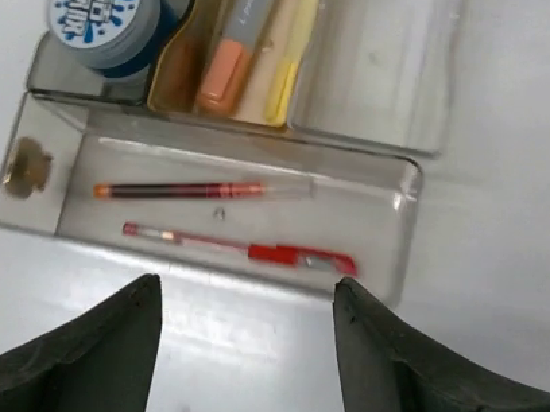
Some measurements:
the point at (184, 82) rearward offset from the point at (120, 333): 22 centimetres
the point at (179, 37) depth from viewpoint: 31 centimetres
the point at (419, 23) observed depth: 35 centimetres
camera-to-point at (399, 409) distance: 7 centimetres
